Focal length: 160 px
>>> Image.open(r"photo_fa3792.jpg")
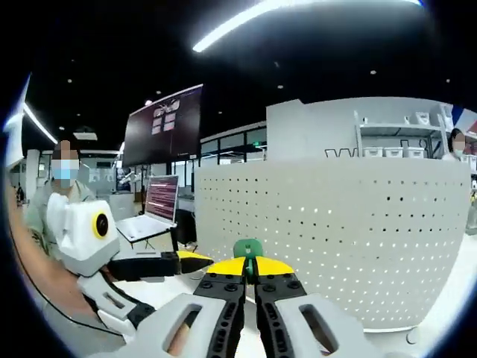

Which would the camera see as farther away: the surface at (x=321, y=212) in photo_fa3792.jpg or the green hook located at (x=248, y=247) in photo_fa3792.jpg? surface at (x=321, y=212) in photo_fa3792.jpg
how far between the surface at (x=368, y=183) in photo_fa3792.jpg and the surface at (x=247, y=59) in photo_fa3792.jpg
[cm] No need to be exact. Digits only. 237
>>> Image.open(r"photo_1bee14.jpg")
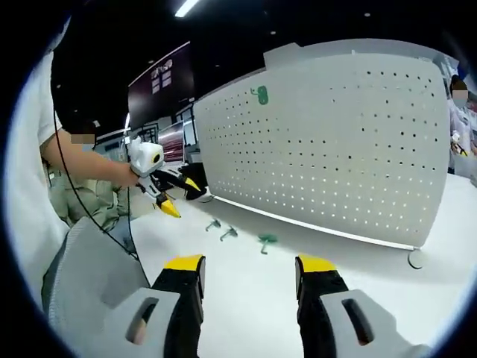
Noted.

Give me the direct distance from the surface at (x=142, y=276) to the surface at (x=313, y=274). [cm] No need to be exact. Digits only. 42
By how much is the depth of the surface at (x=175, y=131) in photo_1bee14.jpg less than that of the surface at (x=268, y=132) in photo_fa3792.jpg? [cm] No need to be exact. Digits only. 218
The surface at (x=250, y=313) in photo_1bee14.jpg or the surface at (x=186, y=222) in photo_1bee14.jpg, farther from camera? surface at (x=186, y=222) in photo_1bee14.jpg
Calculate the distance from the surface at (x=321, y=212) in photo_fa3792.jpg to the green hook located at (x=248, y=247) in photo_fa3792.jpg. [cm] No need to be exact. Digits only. 18
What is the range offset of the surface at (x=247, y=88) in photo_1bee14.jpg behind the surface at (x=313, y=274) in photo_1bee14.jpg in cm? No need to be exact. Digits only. 26
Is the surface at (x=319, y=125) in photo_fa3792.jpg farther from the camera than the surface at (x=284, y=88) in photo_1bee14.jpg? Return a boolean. True
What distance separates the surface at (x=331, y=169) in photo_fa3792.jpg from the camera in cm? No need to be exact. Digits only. 24
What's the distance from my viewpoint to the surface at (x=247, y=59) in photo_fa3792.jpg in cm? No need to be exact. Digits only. 176
